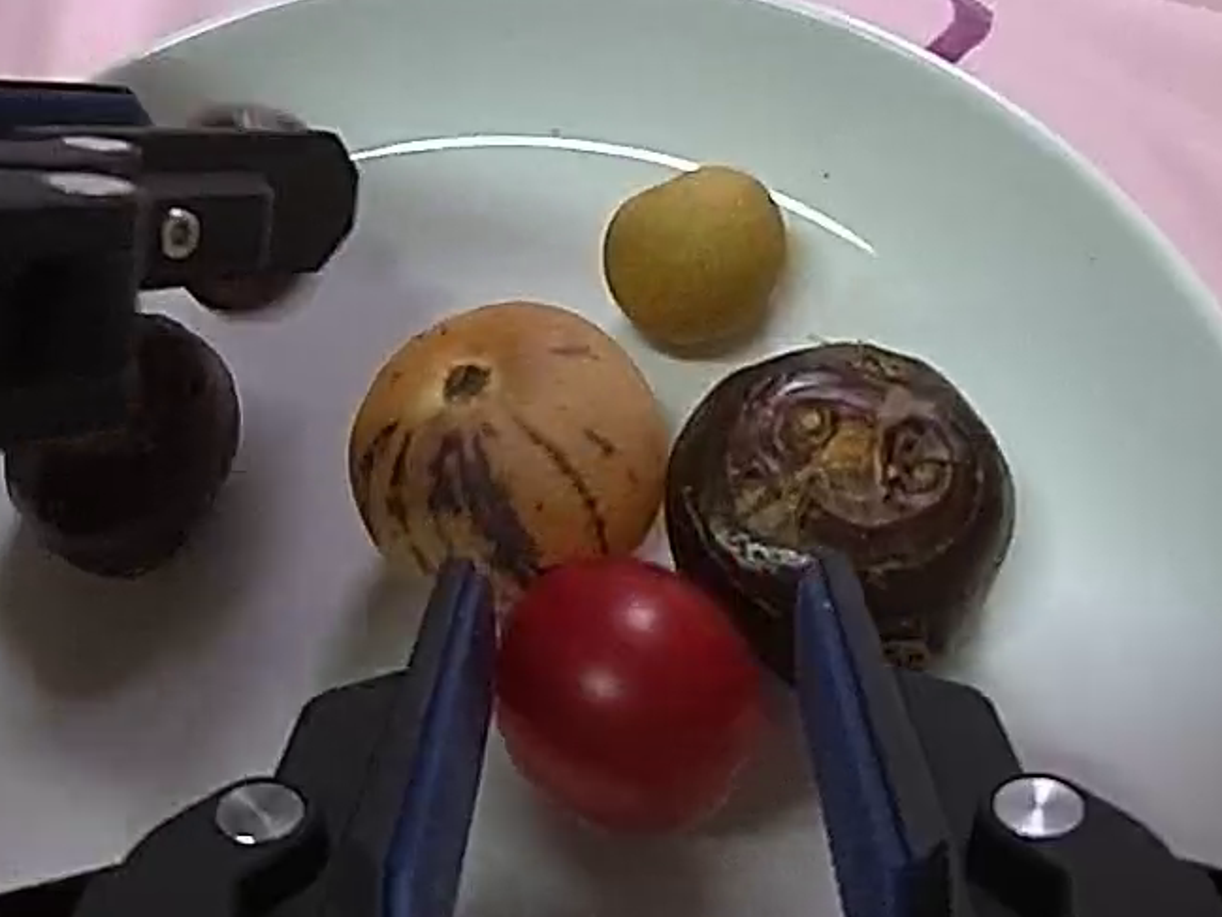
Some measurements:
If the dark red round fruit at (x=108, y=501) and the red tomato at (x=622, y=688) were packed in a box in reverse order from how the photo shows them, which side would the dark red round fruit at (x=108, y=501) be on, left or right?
right
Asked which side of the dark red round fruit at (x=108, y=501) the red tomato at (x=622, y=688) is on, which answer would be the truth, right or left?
right
